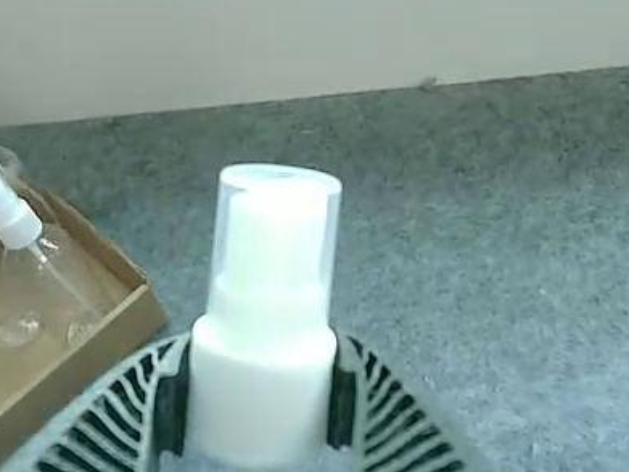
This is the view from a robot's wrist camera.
**Question:** What margin of depth does the spot at pixel (325, 149) have over the spot at pixel (530, 413)? Give it in centimeters. Digits only.
**Answer:** 14.9

**Question:** What margin of depth does the spot at pixel (504, 29) have over the spot at pixel (47, 281)? Give it in centimeters. Digits only.
**Answer:** 10.5

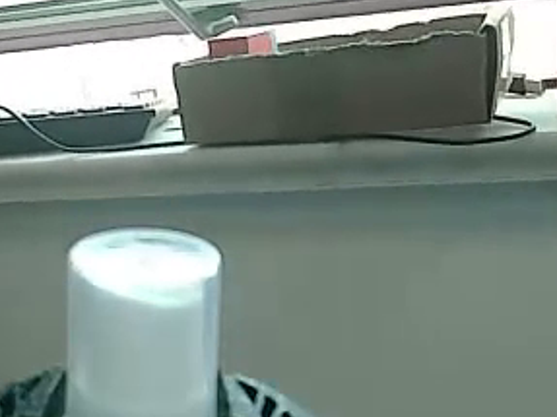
**Question:** What margin of depth does the spot at pixel (8, 63) have over the sill at (119, 165)? Give it in centimeters. Digits only.
**Answer:** 46.3

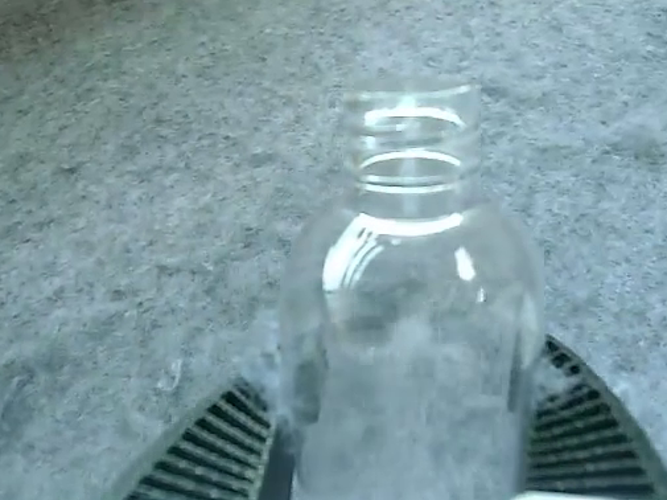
**Question:** What margin of depth does the spot at pixel (539, 300) have over the spot at pixel (264, 463)? Give it in centimeters. Digits only.
**Answer:** 11.5

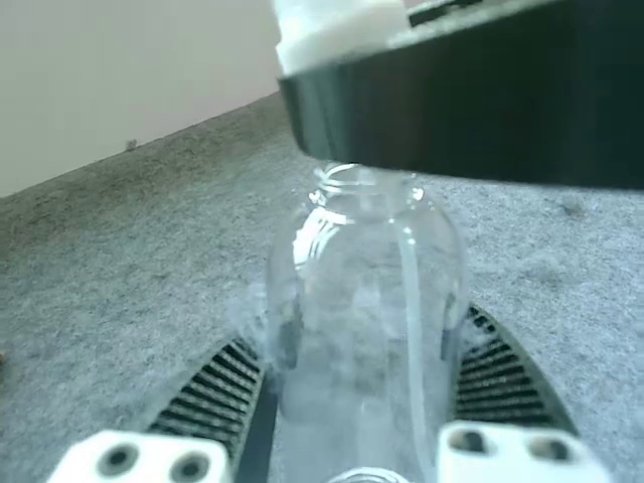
**Question:** What margin of depth does the spot at pixel (500, 264) have over the spot at pixel (337, 445)? Give it in centimeters. Digits only.
**Answer:** 19.8

